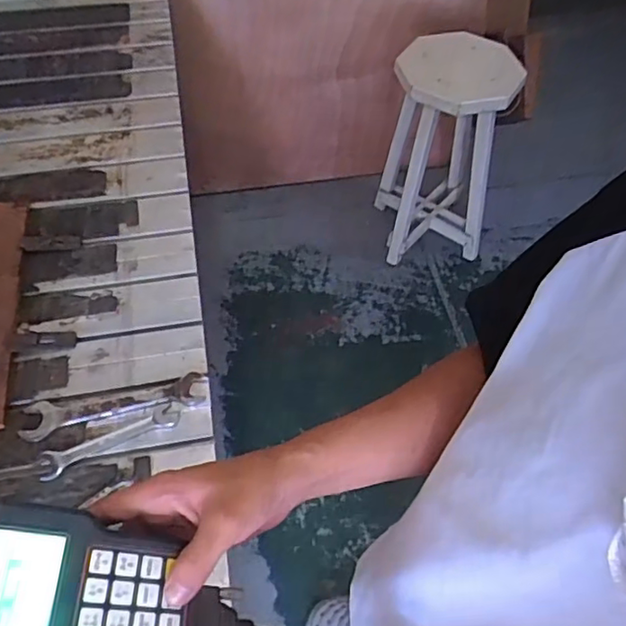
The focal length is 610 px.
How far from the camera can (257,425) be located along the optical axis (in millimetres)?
1711

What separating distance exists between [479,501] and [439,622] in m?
0.086

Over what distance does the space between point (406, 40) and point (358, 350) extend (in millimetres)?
1040

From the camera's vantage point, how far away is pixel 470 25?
2.153m

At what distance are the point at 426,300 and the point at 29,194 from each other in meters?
1.213

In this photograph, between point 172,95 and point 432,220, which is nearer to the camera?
point 172,95

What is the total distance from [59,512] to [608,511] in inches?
12.04

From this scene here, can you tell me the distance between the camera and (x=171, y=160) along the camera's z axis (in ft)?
3.900

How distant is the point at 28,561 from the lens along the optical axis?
0.351 meters

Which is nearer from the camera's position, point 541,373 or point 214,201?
point 541,373

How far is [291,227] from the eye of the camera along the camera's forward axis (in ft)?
6.891

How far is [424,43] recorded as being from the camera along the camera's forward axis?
1684mm

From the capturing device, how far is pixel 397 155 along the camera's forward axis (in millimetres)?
1988

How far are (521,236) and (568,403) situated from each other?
1.920m

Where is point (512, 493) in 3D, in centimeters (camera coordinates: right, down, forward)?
(10.8, 9.8, 33.2)

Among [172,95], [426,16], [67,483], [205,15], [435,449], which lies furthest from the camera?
[426,16]

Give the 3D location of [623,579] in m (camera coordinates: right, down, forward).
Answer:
(0.125, 0.108, 0.246)

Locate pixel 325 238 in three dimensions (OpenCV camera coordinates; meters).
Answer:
(0.042, -0.254, 2.087)

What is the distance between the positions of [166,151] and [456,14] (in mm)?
1341

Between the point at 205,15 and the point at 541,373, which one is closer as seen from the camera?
the point at 541,373

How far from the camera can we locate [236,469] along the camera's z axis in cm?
41.9

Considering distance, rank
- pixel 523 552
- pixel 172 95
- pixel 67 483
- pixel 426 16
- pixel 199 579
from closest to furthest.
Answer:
pixel 523 552 → pixel 199 579 → pixel 67 483 → pixel 172 95 → pixel 426 16

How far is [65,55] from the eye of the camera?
1384 millimetres
